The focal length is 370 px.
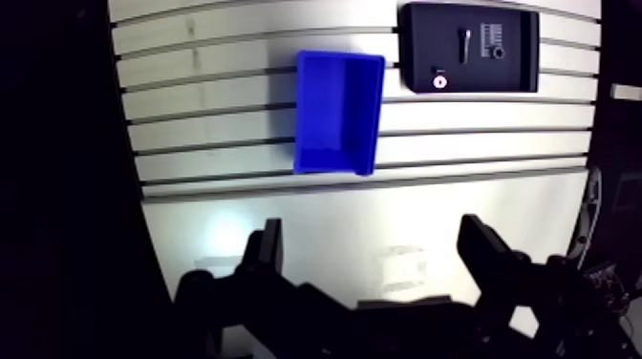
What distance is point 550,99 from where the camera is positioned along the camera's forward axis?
0.51m

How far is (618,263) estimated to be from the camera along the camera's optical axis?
183.0 cm

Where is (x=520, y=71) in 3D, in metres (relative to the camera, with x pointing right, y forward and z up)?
(0.326, 0.474, 0.172)

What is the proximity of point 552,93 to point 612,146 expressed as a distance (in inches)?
66.84

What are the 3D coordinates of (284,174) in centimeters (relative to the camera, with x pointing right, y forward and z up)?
(-3.4, 54.2, 1.3)

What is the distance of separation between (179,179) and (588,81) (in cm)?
71.2

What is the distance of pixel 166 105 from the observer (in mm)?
490

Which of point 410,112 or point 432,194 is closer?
point 410,112

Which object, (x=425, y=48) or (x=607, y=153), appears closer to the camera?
(x=425, y=48)

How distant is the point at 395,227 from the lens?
22.55 inches

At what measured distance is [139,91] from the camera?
1.576 ft

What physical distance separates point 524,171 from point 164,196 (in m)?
0.60

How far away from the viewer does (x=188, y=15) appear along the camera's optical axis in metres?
0.44

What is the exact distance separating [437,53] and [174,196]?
444 mm

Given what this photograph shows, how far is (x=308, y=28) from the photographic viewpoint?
0.46 meters

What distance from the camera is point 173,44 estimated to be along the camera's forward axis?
1.506ft

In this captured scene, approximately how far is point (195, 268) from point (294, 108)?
0.32 meters

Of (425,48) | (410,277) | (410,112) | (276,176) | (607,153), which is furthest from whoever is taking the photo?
(607,153)

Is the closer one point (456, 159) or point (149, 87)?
point (149, 87)

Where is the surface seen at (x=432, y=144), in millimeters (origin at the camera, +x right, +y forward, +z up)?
(188, 528, 58)

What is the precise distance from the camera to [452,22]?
17.66 inches

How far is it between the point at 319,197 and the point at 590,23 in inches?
22.14

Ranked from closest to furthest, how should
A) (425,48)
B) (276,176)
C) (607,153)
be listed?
(425,48)
(276,176)
(607,153)
